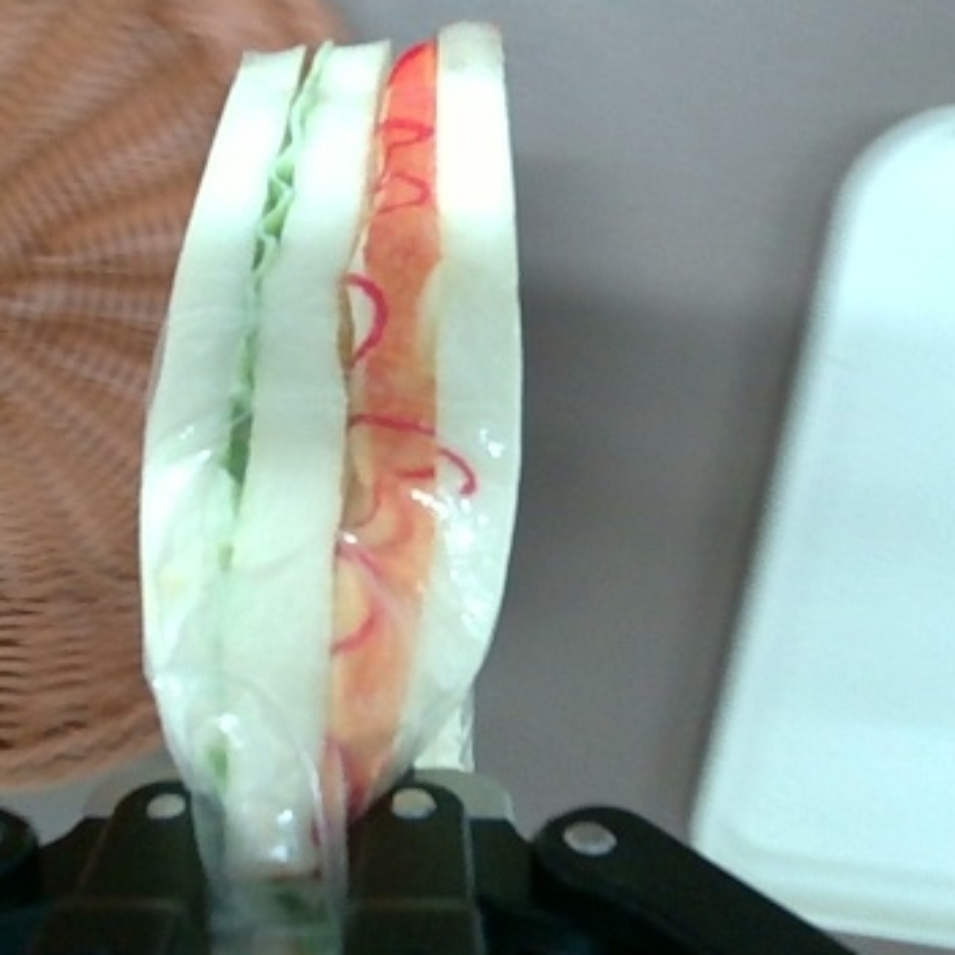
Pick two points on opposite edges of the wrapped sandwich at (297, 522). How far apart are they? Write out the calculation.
Physical span ≈ 4.8 cm
Edges: (140, 522), (514, 522)
Span in pixels = 514 - 140 = 374 px
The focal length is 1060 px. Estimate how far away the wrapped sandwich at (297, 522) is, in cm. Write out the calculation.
Depth = focal length × physical span / span in pixels = 1060 × 4.8 / 374 = 13.6 cm
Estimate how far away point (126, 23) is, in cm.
29.2
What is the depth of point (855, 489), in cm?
32.5
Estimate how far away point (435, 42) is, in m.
0.176
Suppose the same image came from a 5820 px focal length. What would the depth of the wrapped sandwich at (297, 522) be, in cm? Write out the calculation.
Depth = focal length × physical span / span in pixels = 5820 × 4.8 / 374 = 74.7 cm
